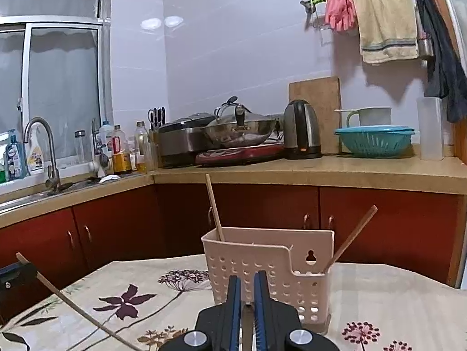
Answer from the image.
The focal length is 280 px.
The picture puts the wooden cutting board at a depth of 1109 mm.
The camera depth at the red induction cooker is 1025 mm.
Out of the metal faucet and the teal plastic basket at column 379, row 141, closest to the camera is the teal plastic basket.
